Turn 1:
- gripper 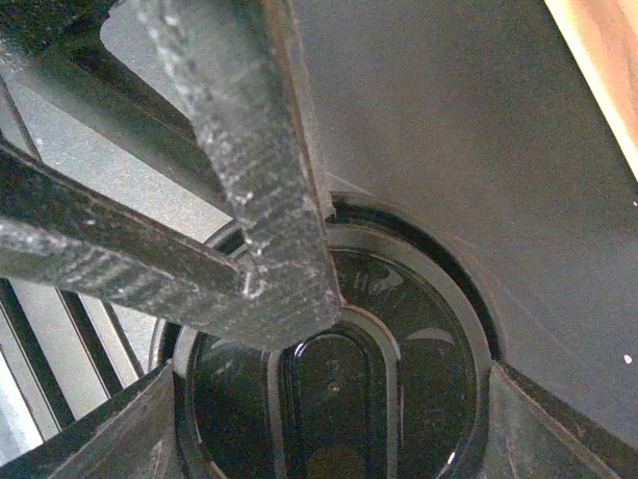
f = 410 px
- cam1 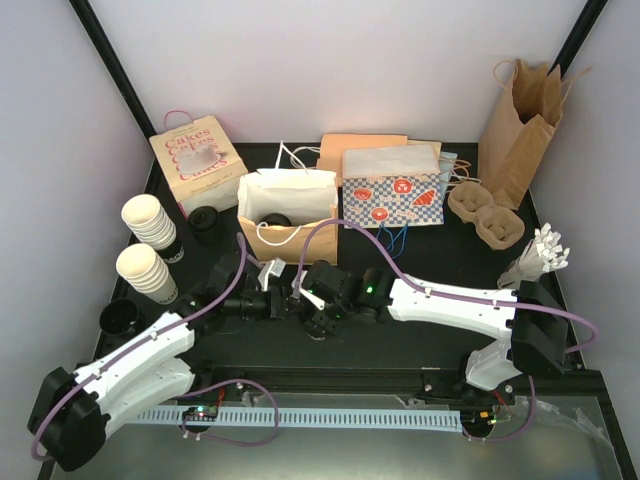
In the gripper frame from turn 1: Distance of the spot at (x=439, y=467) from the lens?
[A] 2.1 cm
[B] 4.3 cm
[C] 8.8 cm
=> C
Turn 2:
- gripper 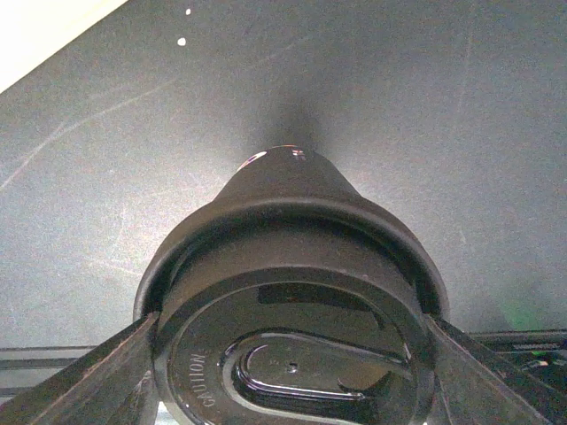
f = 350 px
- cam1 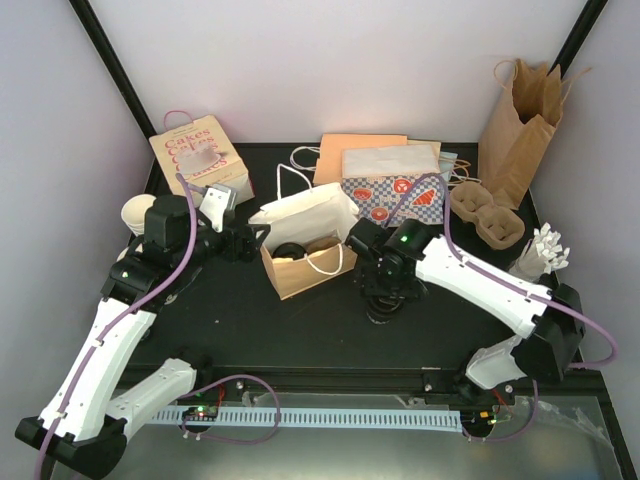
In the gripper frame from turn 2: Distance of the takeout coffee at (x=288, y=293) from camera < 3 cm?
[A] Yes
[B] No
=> B
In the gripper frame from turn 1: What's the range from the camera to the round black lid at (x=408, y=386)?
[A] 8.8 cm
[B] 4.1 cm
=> A
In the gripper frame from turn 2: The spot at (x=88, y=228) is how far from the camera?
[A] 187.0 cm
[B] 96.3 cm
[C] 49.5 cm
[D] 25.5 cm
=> D
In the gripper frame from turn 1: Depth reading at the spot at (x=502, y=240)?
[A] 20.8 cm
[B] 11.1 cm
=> A
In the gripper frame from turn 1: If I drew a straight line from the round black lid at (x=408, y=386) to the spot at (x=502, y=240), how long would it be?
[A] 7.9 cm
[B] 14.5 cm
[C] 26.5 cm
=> B
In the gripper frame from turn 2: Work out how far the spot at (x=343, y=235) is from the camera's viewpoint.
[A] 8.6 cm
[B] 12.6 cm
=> A
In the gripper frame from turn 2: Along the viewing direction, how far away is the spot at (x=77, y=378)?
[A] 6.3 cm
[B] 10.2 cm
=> A
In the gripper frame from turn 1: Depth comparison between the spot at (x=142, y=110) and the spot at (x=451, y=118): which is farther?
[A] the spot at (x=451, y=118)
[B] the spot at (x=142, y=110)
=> A
